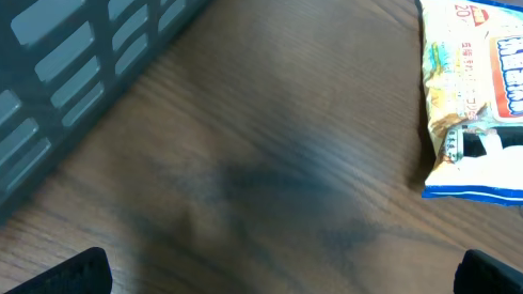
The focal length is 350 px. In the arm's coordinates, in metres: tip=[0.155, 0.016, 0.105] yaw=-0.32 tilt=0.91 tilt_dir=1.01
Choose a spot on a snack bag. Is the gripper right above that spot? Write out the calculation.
Snack bag: at (518, 128)
Where the gripper would land: (227, 284)
Offset right in the picture: about 0.170 m
Offset up in the picture: about 0.093 m
Picture right, in the arm's axes = (cos(yaw), sin(yaw)) = (cos(-0.32), sin(-0.32)) = (0.949, -0.315)
Picture up, in the arm's axes = (-sin(yaw), cos(yaw)) = (0.315, 0.949)
Move = offset right * picture right + offset up * picture up = 0.170 * (0.949, -0.315) + 0.093 * (0.315, 0.949) = (0.191, 0.035) m
Goal = tip + move = (0.155, 0.016) + (0.191, 0.035) = (0.346, 0.051) m
Distance to move = sqrt(0.191^2 + 0.035^2) = 0.194 m
Lined up (within 0.02 m)? 0.194 >= 0.02, so no
